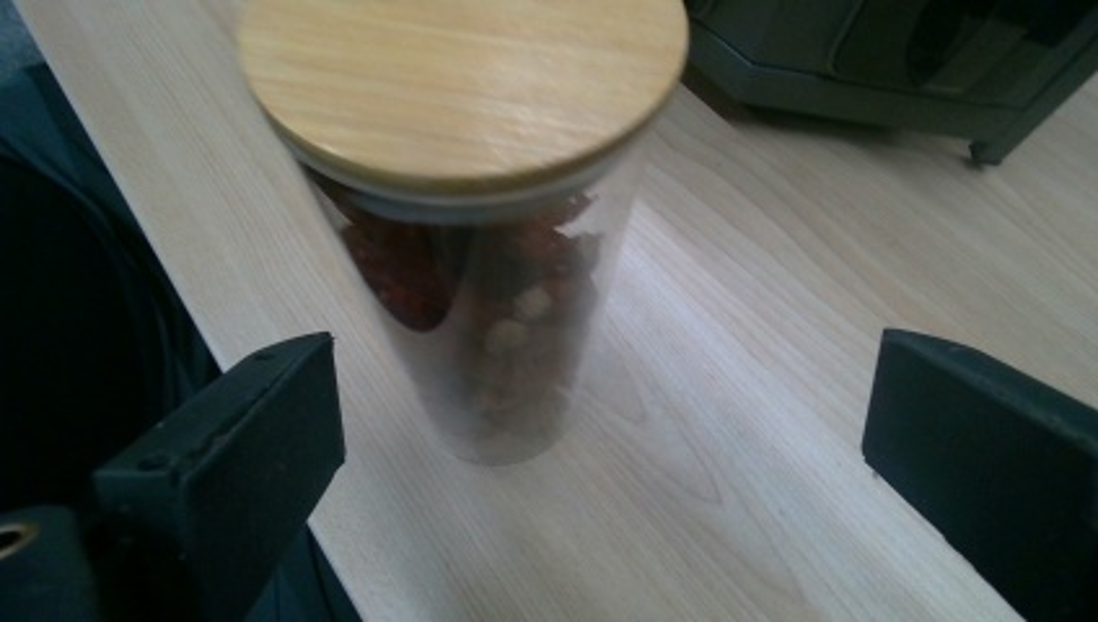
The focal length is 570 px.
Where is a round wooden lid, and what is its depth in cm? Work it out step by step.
Pixel: (441, 97)
Edge pixels: (257, 97), (666, 97)
Size in the image = 666 - 257 = 409 px
Actual size: about 5.5 cm
Depth = focal length * actual size / size in the image = 570 * 5.5 / 409 = 7.7 cm
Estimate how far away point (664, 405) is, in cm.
22.0
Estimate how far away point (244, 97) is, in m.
0.287
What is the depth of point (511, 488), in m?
0.203
